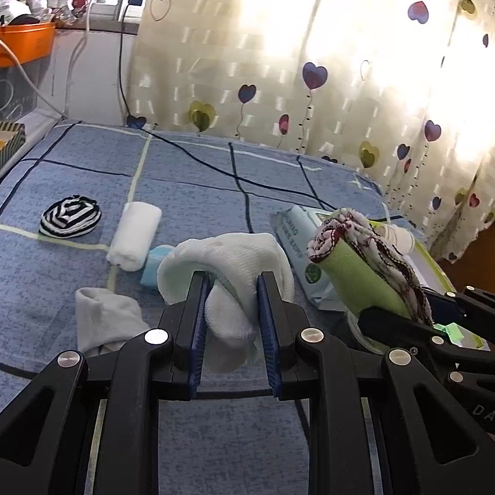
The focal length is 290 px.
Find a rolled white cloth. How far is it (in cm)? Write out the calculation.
Location: (136, 235)
Endpoints: (116, 229), (152, 242)
Apparent size = √((152 - 116)² + (242 - 229)²) = 38 px
Physical size ≈ 4.2 cm
Depth = focal length × physical size / apparent size = 290 × 4.2 / 38 = 32.1 cm
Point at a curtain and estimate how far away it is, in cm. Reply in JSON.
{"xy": [374, 55], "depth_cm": 55.5}
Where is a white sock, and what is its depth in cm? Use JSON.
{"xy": [232, 268], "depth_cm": 11.2}
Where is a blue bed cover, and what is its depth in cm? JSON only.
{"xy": [20, 292], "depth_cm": 21.0}
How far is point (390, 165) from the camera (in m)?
0.701
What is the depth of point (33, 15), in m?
0.401
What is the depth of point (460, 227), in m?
0.839
